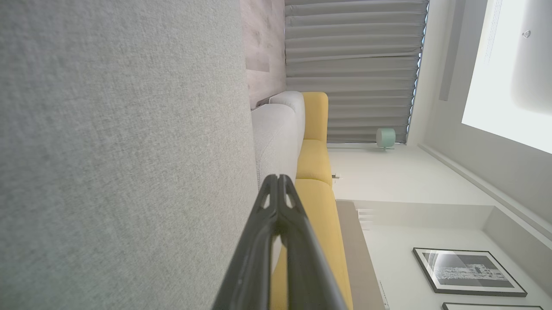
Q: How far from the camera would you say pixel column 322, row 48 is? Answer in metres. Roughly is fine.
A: Somewhere near 3.32 metres.
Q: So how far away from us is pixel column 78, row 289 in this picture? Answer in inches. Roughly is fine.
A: Roughly 4 inches from the viewpoint.
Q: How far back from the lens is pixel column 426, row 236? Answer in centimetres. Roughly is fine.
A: Around 188 centimetres.
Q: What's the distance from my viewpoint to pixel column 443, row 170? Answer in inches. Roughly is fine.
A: It's about 104 inches away.
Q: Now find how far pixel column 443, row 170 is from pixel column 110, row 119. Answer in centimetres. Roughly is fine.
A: roughly 338 centimetres
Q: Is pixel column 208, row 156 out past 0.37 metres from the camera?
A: no
